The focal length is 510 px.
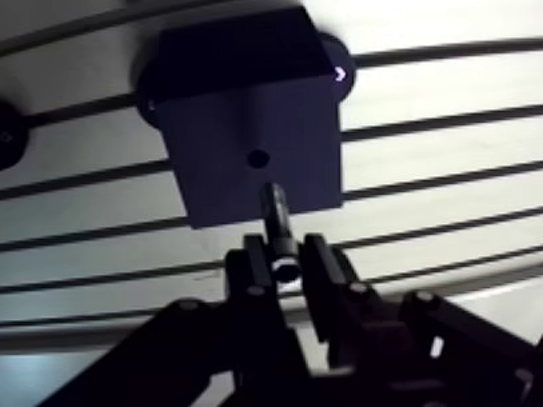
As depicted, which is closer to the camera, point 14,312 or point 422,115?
point 422,115

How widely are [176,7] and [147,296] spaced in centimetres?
24.0

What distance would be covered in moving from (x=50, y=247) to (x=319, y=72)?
0.816 ft

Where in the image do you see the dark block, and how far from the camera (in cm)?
[251,115], 20.5 cm

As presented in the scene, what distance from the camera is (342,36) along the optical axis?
25.9 cm

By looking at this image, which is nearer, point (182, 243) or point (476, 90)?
point (476, 90)

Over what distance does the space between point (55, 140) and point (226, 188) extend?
0.124 metres

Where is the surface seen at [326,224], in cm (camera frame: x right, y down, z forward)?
(3.8, 1.5, 35.7)

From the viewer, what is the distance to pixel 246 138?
21.3cm

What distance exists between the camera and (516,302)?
44.3cm

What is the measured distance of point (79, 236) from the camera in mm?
347

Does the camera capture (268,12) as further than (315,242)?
Yes

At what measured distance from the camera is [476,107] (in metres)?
0.299

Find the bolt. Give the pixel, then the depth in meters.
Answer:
[278, 215], 0.191 meters

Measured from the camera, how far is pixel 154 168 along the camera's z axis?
311 mm

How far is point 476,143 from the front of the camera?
12.59 inches

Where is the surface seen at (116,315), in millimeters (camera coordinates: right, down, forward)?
(-130, 96, 416)

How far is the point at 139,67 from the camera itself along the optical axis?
25.9 cm

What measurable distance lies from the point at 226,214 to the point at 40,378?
0.352m
